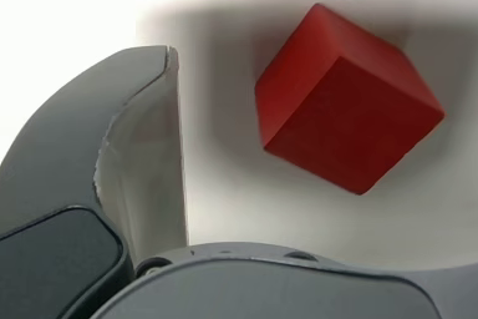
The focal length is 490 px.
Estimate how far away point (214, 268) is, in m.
0.06
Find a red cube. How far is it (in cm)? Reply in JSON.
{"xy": [346, 100], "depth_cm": 14.5}
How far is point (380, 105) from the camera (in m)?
0.14
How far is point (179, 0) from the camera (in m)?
0.17
